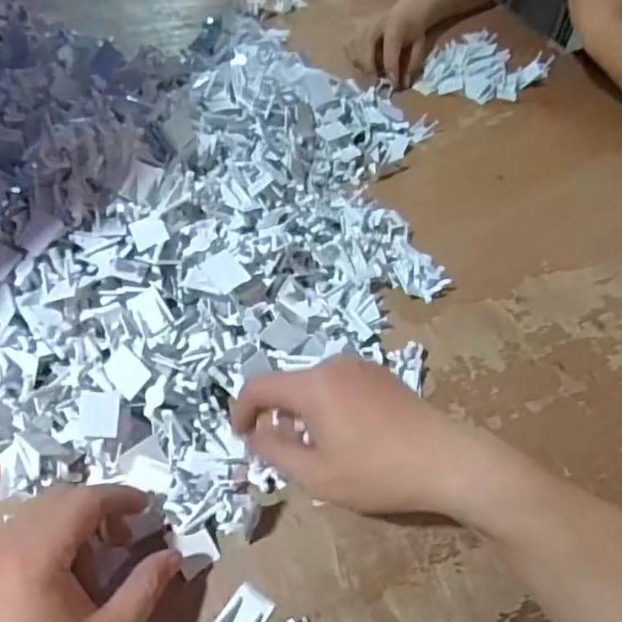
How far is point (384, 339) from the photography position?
0.483 meters

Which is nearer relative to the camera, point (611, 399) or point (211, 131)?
point (611, 399)

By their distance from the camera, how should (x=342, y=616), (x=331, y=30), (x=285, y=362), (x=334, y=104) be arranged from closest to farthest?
(x=342, y=616), (x=285, y=362), (x=334, y=104), (x=331, y=30)

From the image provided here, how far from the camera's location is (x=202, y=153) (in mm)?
500

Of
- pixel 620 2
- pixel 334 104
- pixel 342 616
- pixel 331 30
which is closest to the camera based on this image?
pixel 342 616

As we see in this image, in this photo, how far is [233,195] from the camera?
47.3 cm

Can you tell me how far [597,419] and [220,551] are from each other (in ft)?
0.950

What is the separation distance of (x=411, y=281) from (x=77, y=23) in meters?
0.557

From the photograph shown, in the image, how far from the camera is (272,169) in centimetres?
51.5

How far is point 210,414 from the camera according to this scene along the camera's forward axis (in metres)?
0.413

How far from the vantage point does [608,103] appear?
71.8 cm

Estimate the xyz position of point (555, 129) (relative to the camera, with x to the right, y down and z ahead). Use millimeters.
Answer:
(292, -217, 710)

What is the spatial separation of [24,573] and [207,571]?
4.64 inches

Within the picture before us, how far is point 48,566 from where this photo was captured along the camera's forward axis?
0.890ft

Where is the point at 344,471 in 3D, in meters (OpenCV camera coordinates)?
(0.017, 0.083, 0.309)

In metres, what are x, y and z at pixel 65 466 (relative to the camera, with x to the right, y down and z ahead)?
(-0.155, 0.098, 0.375)

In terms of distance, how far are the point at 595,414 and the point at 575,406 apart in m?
0.015

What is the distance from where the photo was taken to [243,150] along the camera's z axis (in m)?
0.519

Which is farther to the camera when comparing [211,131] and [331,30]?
[331,30]

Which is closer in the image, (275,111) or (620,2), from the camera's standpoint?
(275,111)

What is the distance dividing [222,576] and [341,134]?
16.44 inches

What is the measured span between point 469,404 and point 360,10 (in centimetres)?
61.8

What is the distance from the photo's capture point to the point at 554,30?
840mm
